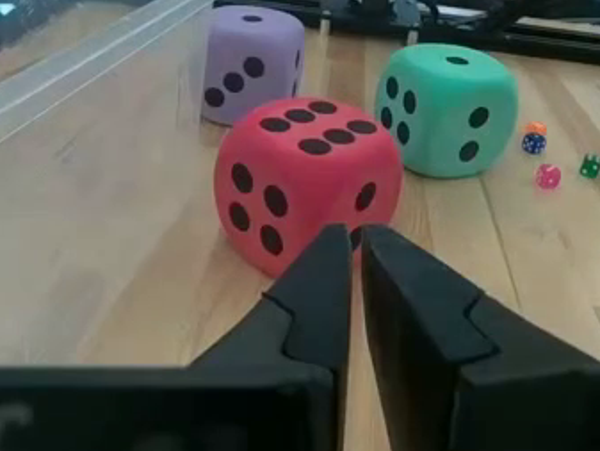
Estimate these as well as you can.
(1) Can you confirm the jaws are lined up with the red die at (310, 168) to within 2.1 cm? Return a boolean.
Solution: false
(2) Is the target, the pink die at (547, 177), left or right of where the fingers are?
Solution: right
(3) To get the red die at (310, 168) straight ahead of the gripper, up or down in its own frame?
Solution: down
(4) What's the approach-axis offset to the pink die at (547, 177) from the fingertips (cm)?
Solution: 31.1 cm
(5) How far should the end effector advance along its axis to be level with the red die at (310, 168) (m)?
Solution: 0.168 m
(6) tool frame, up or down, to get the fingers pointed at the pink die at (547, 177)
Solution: down
